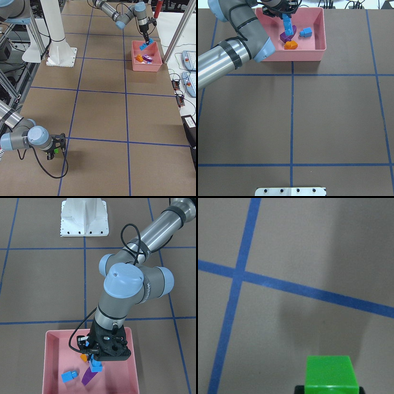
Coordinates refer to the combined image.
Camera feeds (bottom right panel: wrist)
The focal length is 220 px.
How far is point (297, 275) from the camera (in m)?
0.214
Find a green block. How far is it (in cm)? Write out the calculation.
Position in the image: (330, 372)
Edges: (306, 375), (355, 375)
Span in the image = 355 − 306 = 49 px
Physical span ≈ 3.0 cm
Distance from the camera = focal length × physical span ÷ span in the image = 220 × 3.0 ÷ 49 = 13.5 cm
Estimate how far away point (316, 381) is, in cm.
13.1
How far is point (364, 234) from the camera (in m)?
0.209
